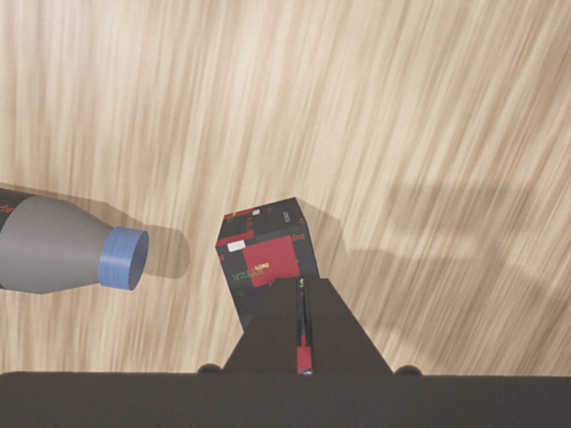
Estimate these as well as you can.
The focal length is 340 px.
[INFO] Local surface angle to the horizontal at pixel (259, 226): 90°
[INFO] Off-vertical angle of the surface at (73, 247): 53°
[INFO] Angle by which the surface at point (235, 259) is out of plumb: 90°
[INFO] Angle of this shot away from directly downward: 18°
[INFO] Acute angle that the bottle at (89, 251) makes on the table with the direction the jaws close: 14°
